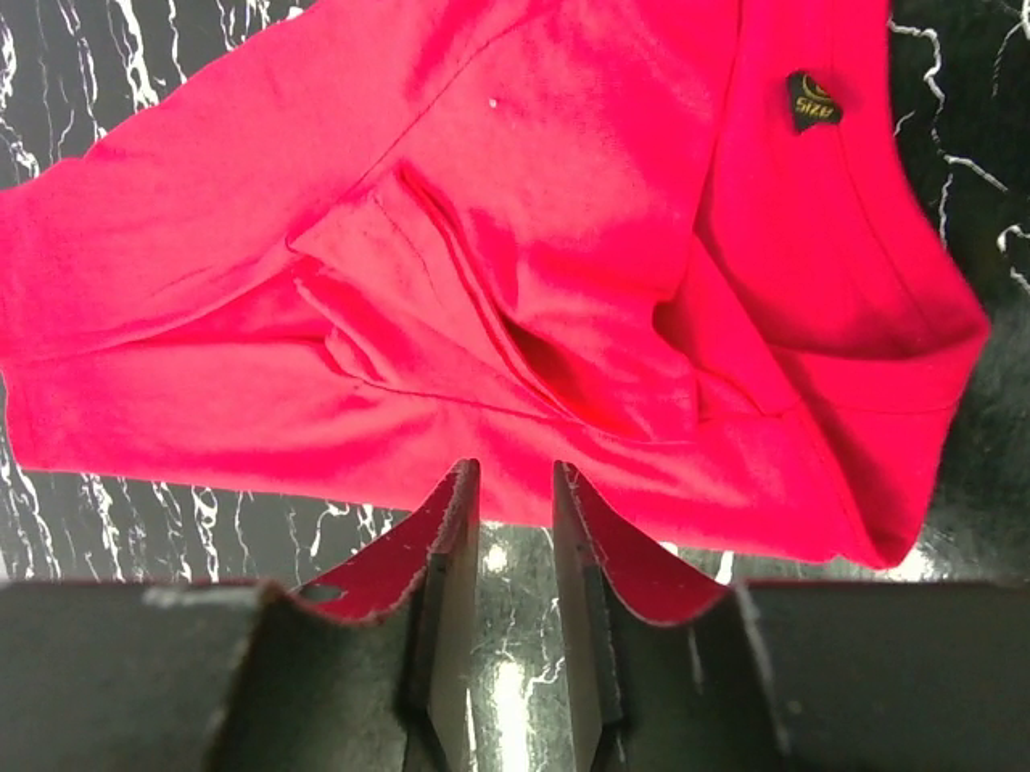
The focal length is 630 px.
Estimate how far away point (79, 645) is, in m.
0.03
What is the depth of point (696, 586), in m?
0.08
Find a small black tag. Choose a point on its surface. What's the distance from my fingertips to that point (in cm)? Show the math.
Where the fingertips would meet: pixel (514, 475), depth ≈ 14.9 cm
Small black tag: pixel (813, 108), depth ≈ 17.4 cm
Forward = object depth - fingertip depth = 17.4 - 14.9 = 2.5 cm
Right of the fingertips ≈ 8.3 cm
Down from the fingertips ≈ -9.9 cm
Straight-line distance = √(forward² + right² + down²) = √(2.5² + 8.3² + (-9.9)²) = 13.2 cm
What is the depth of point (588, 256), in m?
0.22
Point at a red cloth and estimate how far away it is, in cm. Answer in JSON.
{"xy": [523, 234], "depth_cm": 23.4}
